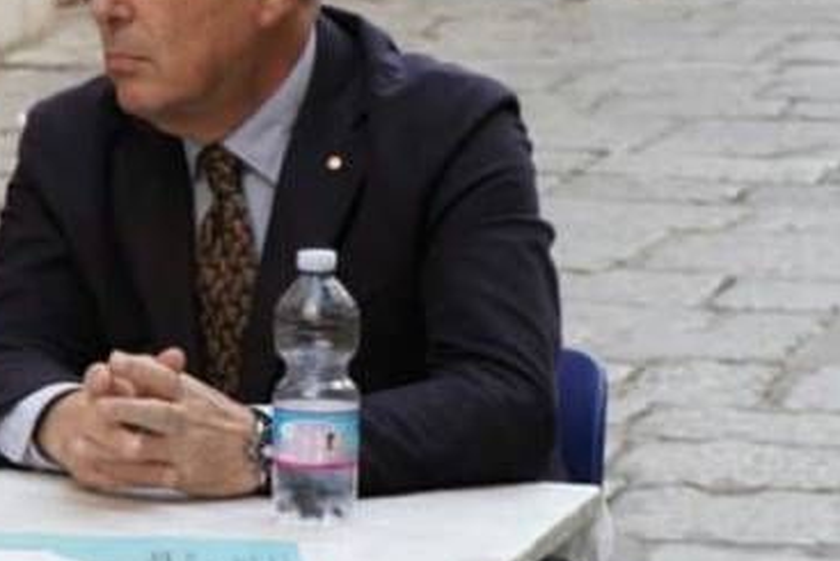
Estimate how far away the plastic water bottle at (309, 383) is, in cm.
411.7
